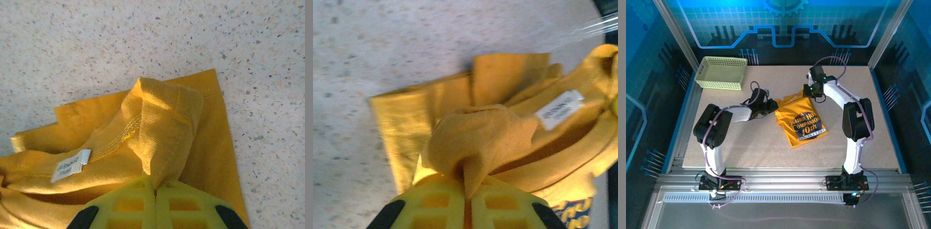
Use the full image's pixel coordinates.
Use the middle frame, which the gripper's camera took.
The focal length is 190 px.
am I lined up on the shirt at 480,136 to within 0.6 inches
Answer yes or no. No.
